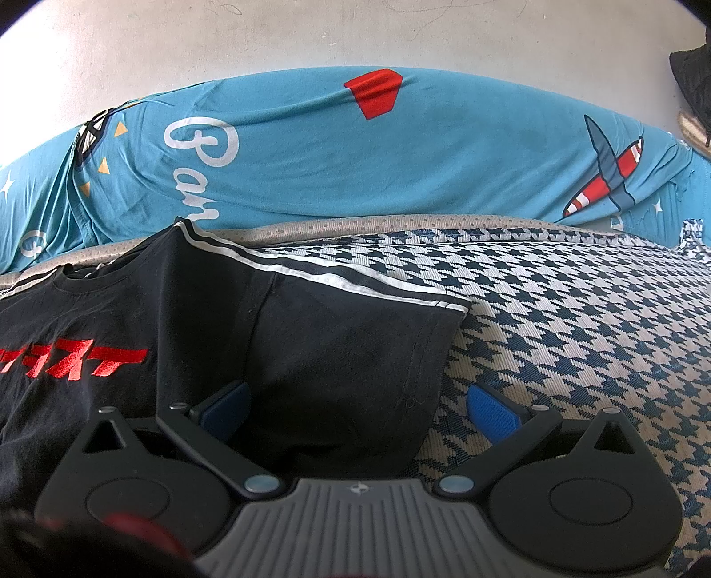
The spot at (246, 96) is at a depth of twenty-six centimetres.
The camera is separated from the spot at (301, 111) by twenty-seven centimetres.
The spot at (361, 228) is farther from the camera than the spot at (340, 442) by seventeen centimetres.
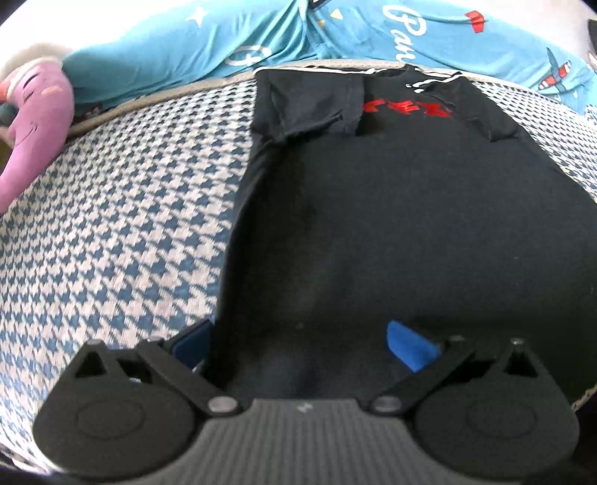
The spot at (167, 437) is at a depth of five centimetres.
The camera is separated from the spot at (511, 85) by thirty-nine centimetres.
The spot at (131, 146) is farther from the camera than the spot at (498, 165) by six centimetres.
